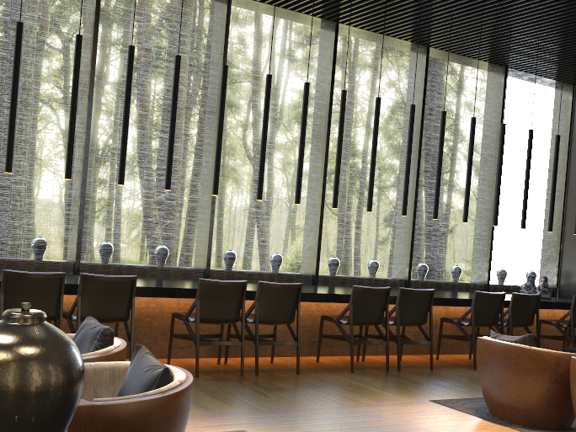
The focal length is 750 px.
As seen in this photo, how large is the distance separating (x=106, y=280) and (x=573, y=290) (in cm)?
804

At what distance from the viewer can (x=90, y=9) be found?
792 centimetres

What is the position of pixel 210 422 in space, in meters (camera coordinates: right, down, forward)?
(-0.50, 1.33, 4.76)

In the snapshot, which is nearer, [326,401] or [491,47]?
[326,401]

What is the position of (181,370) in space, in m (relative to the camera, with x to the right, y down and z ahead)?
(-0.47, 0.69, 3.29)

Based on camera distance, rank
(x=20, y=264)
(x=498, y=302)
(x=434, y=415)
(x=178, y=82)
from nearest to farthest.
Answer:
(x=434, y=415)
(x=178, y=82)
(x=20, y=264)
(x=498, y=302)

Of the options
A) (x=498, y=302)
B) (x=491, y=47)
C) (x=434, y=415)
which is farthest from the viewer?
(x=491, y=47)

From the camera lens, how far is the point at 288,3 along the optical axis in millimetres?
8739

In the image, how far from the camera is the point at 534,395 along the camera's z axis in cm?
527

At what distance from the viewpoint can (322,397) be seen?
228 inches

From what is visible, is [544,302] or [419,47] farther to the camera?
[419,47]

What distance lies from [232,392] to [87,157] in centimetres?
326

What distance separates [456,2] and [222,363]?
4.64 metres

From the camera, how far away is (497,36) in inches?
370

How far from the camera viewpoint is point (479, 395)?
6438 mm

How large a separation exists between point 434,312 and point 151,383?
6.07 m

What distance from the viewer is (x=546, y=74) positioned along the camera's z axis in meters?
11.2

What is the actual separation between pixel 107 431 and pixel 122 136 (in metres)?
4.35

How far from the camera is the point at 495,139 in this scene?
35.8ft

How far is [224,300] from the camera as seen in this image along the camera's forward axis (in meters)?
6.40

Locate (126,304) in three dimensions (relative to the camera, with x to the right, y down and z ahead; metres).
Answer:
(-1.30, 0.71, 5.98)

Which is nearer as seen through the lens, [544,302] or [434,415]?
[434,415]

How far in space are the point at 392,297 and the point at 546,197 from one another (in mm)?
5115
